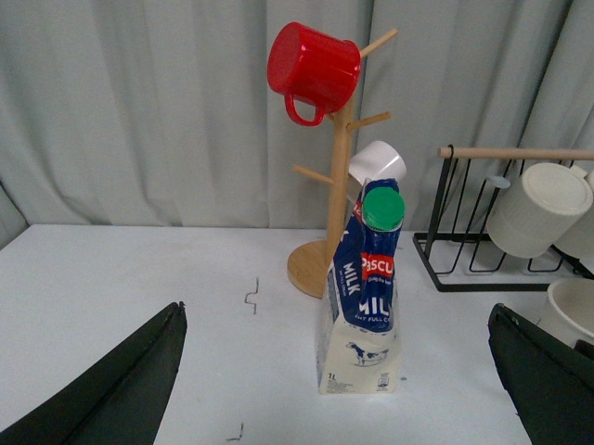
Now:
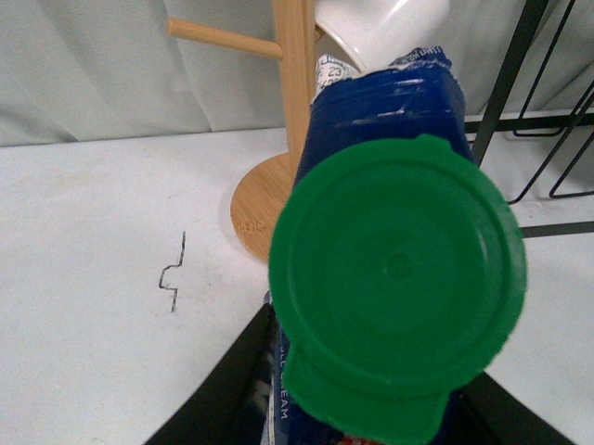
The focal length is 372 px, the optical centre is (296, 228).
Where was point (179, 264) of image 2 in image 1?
[256, 292]
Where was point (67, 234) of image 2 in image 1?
[183, 273]
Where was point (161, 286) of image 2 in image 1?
[246, 301]
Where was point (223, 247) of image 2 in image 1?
[281, 285]
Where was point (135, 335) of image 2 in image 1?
[233, 323]
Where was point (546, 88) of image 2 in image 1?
[465, 216]
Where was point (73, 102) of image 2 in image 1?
[197, 201]
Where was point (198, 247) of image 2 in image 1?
[266, 285]
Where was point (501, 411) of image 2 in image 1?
on the gripper
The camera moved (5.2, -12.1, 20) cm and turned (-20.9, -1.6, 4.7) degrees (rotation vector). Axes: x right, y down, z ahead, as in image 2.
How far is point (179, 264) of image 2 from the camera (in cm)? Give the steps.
Match in image 1: (256, 292)
Lens distortion: small
Corrected for the turn = (256, 292) rotated by (20.9, 1.6, -4.7) degrees = (266, 158)
Shift in y = 158 - 264 = -106 px
Pixels from centre = 158 - 228 = -70 px
Depth = (focal length * move down - pixels from centre * move ahead) / shift = (372 * (-12.1) - (-70) * 20) / (-106) = (-4501.2 - (-1400)) / (-106) = -3101.2 / (-106) = 29.3 cm
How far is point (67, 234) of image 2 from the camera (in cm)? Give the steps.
Match in image 1: (183, 273)
Lens distortion: small
Corrected for the turn = (183, 273) rotated by (20.9, 1.6, -4.7) degrees = (191, 145)
Shift in x = 191 - 67 = 124 px
Pixels from centre = 191 - 296 = -105 px
Depth = (focal length * move right - pixels from centre * move ahead) / shift = (372 * 5.2 - (-105) * 20) / 124 = (1934.4 - (-2100)) / 124 = 4034.4 / 124 = 32.5 cm
